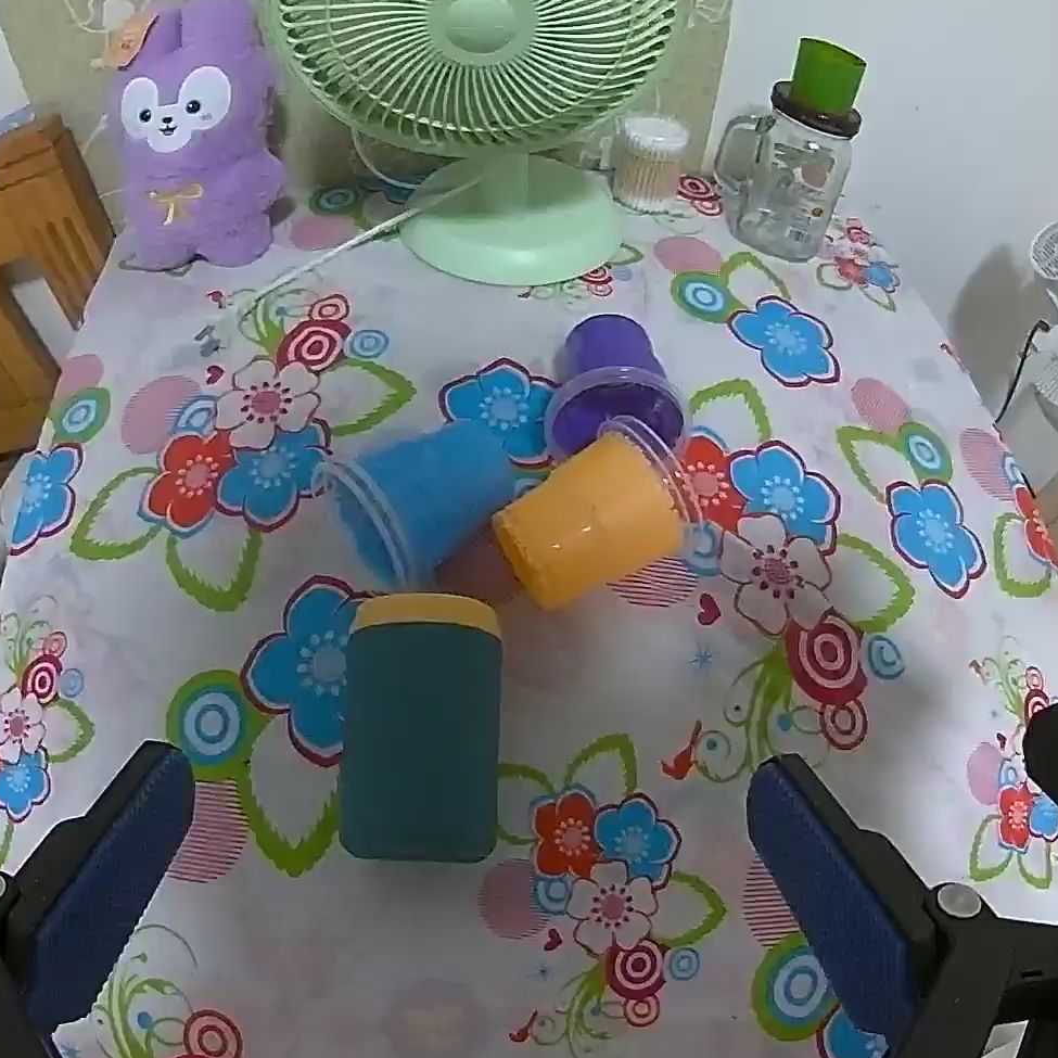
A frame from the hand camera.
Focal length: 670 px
1. Suppose the photo fades out column by column, beginning on the left. Is the purple plush toy gone before the middle of the picture?
yes
2. If I put my fingers on the left side of the purple cup seen at (608, 366), from the camera's view, are they between the purple cup seen at (608, 366) and the purple plush toy?
yes
3. Swiping on a touchscreen showing this image from the orange cup seen at (613, 508) straight over to the blue cup seen at (408, 498), would the swipe go right or left?
left
4. If this shot were displayed mirrored, like a selfie preview, is the blue cup seen at (408, 498) on the right or left of the purple cup seen at (608, 366)?
right
